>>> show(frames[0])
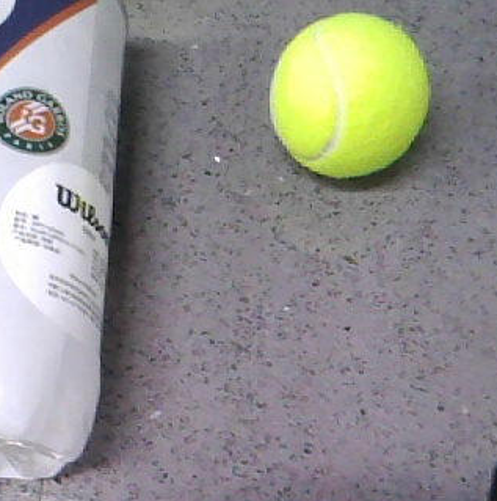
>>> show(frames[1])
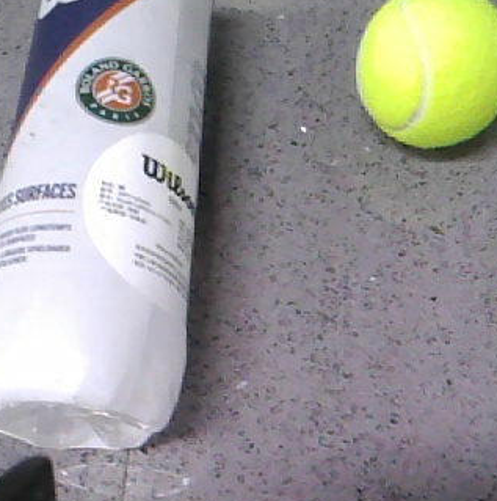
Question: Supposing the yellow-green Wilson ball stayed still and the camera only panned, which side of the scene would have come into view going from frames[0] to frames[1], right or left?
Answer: left

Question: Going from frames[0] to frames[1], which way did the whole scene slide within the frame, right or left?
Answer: right

